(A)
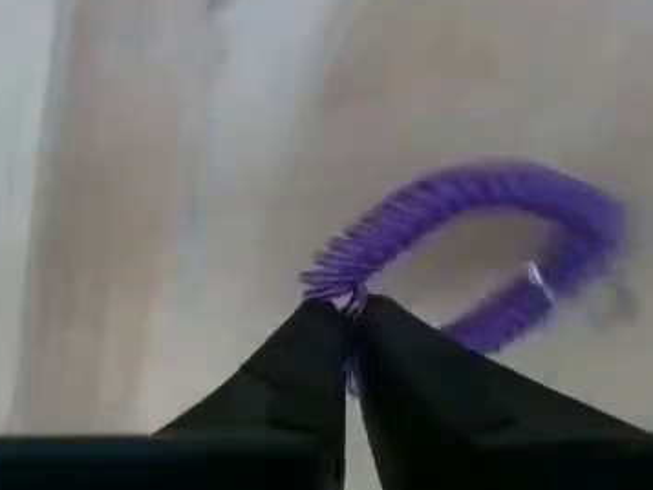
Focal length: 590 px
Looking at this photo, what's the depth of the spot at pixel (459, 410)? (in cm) Around 6.7 cm.
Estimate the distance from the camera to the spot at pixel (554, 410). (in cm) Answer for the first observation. Around 6.5 cm.
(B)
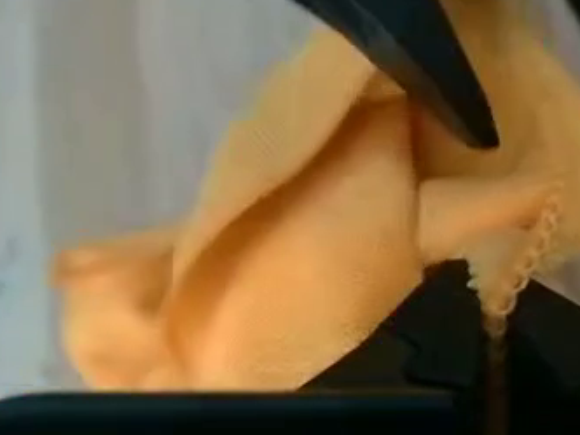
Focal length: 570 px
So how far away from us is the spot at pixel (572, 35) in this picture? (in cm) Around 18.2 cm.
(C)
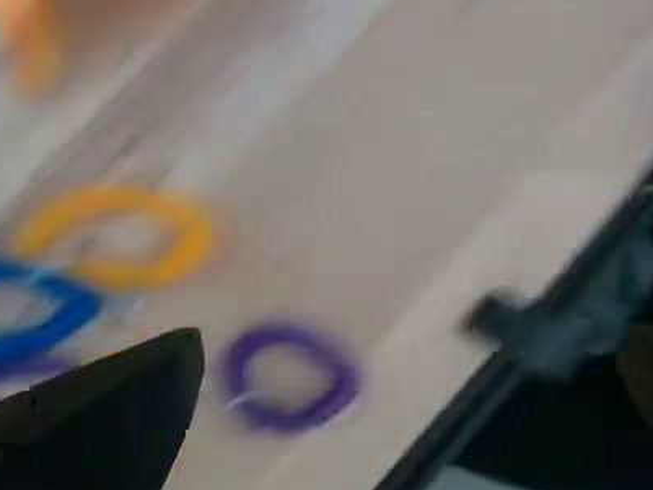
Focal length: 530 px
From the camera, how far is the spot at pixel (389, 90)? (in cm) Around 22.6 cm.
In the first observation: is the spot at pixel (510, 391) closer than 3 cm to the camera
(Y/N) N.
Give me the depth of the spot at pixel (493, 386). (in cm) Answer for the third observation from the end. Around 7.0 cm.
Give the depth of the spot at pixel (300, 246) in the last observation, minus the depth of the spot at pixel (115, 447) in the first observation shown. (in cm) 18.2 cm.
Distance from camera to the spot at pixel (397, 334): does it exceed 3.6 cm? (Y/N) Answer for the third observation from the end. Y.
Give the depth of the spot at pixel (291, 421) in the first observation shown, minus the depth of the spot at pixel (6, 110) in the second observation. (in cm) -21.7 cm.
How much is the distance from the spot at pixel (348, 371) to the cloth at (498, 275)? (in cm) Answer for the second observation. Around 3.9 cm.
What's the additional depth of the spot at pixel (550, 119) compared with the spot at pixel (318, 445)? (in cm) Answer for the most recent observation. Around 3.9 cm.
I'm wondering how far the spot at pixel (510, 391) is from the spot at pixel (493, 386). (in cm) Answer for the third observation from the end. Around 0.2 cm.
